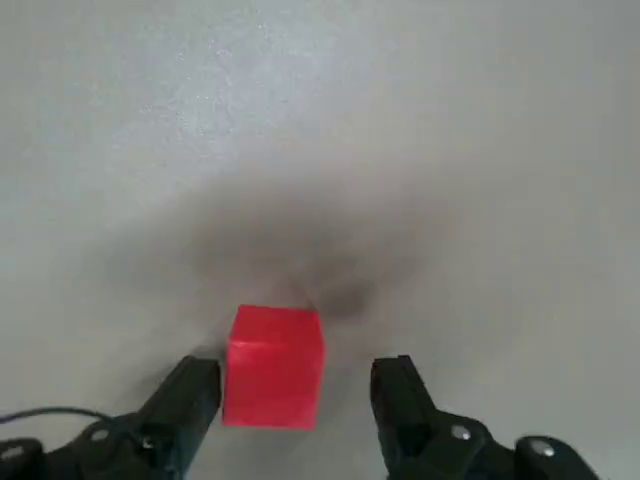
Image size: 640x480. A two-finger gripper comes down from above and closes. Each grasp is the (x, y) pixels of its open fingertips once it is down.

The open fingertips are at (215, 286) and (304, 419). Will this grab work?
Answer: Yes

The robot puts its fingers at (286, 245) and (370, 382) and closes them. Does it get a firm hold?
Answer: No

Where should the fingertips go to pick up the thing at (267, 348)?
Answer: [[206, 346], [338, 352]]

